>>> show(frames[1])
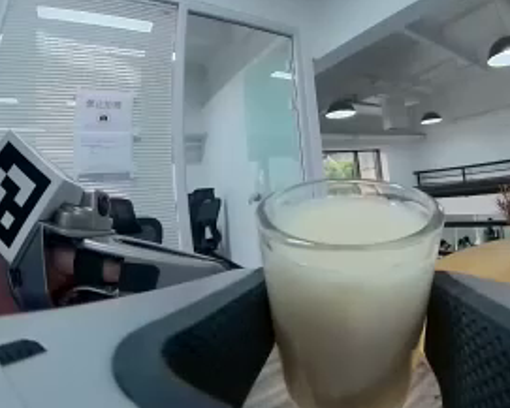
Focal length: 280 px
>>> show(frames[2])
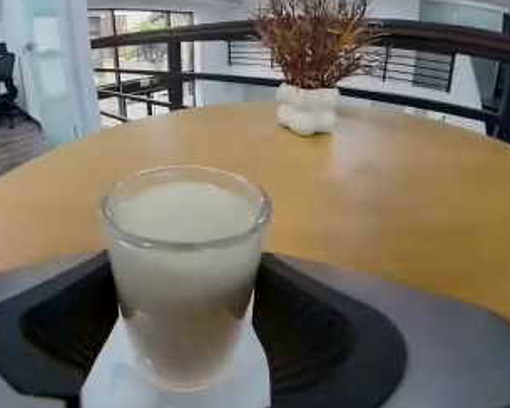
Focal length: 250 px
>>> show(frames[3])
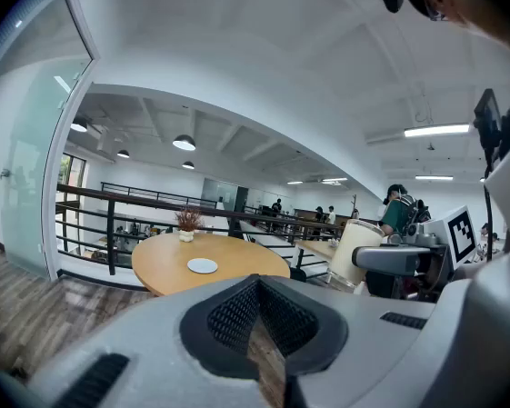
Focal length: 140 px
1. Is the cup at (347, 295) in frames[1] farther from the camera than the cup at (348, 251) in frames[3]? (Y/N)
N
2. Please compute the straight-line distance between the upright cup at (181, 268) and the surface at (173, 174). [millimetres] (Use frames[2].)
~38 mm
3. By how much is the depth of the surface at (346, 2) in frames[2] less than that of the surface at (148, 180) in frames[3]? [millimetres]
5098 mm
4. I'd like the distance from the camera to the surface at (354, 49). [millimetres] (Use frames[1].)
~1982 mm
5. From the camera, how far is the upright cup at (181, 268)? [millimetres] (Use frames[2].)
~68 mm
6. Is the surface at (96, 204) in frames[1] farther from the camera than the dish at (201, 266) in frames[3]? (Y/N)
N
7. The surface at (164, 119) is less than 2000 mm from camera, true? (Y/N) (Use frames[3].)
N
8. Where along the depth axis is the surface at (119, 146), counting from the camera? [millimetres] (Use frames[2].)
~353 mm
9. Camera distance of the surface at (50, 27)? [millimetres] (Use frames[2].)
~1090 mm
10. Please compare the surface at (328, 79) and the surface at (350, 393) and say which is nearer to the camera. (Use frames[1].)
The surface at (350, 393)
